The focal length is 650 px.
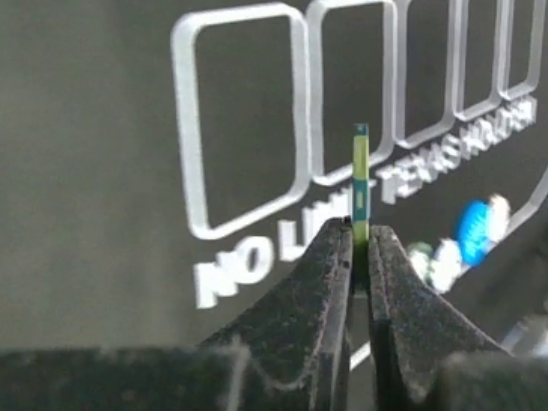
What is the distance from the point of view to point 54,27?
0.698 feet

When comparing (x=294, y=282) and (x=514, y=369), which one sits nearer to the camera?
(x=514, y=369)

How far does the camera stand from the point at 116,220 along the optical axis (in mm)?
249

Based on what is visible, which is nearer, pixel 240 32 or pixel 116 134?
pixel 116 134

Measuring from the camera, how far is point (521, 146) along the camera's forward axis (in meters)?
0.546

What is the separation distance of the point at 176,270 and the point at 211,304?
0.030 metres

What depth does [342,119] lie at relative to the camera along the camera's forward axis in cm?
33.8

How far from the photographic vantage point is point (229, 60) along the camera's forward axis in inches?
10.63

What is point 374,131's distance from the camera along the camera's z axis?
1.196ft

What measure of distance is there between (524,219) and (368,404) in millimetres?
264

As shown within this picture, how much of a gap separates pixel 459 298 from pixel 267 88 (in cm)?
29.7

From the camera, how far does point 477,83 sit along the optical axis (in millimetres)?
453

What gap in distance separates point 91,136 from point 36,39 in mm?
37

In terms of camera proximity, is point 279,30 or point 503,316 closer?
point 279,30

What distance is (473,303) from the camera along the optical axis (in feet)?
1.766

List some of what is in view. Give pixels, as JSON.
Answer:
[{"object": "thin striped chip", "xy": [360, 185]}]

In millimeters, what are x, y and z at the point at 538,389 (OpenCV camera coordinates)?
(13, 9, 32)

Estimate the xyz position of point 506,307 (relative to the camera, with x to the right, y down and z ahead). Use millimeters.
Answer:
(224, 99, 608)
